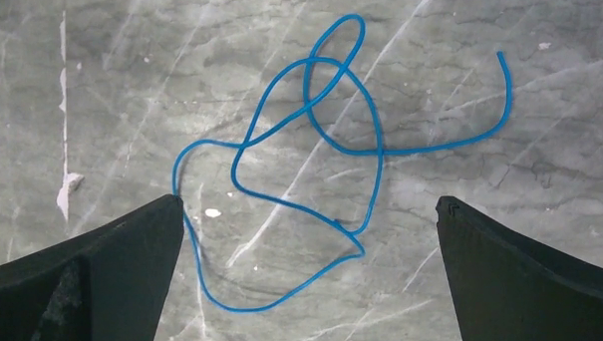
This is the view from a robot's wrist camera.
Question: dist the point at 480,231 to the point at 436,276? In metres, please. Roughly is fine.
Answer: Looks like 0.12 m.

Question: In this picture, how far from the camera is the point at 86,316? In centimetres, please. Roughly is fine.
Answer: Roughly 9 cm.

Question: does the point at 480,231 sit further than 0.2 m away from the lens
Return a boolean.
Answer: false

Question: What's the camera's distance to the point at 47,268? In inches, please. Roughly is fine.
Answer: The point at 47,268 sits about 3 in away.

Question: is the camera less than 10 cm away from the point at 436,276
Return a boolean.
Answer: false

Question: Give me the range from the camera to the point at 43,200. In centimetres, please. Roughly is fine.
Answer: Around 25 cm.

